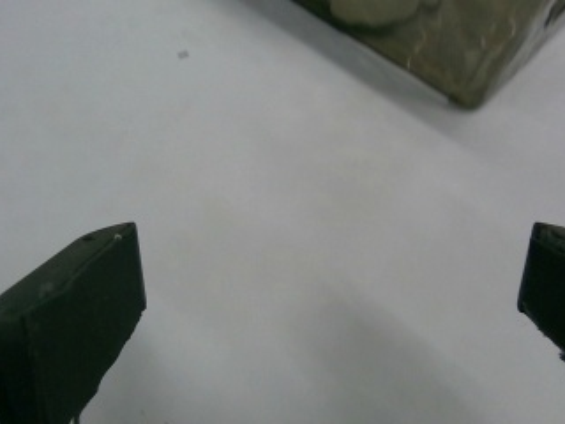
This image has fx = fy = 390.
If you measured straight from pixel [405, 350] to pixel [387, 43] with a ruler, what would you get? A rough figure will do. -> 15 cm
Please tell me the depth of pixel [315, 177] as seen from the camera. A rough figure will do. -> 17 cm
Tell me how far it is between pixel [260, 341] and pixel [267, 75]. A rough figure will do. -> 13 cm
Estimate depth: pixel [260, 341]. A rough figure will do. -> 14 cm
